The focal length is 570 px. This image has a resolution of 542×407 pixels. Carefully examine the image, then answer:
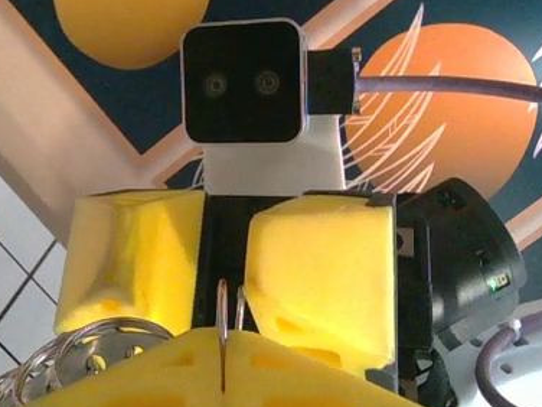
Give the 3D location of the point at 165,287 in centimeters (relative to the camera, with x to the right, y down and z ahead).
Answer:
(-2.5, 1.9, 13.3)

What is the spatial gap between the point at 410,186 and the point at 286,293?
24.92 inches

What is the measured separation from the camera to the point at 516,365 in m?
0.312

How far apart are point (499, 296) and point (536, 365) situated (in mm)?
77

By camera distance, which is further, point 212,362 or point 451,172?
point 451,172

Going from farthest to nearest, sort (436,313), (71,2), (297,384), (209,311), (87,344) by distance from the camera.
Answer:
1. (71,2)
2. (436,313)
3. (209,311)
4. (87,344)
5. (297,384)

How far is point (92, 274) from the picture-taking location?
115 millimetres

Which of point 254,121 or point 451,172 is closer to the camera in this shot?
point 254,121

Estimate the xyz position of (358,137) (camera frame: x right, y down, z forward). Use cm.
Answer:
(10.3, -7.9, 69.1)

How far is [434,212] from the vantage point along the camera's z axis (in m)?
0.258

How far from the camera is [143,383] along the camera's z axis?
0.074 meters

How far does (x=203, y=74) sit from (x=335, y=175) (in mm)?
57

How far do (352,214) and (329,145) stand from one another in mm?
85

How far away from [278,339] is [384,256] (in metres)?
0.027

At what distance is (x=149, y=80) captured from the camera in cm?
64.4

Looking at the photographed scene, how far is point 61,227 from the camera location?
2.198 feet

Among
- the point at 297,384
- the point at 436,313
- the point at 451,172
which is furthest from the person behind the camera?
the point at 451,172

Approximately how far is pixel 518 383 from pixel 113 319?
255mm

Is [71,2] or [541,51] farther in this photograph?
[541,51]

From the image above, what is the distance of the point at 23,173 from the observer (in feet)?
2.167

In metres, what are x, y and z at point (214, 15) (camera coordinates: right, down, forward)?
(-0.064, -0.213, 0.629)

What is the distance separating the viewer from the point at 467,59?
0.675 meters

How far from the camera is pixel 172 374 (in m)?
0.077
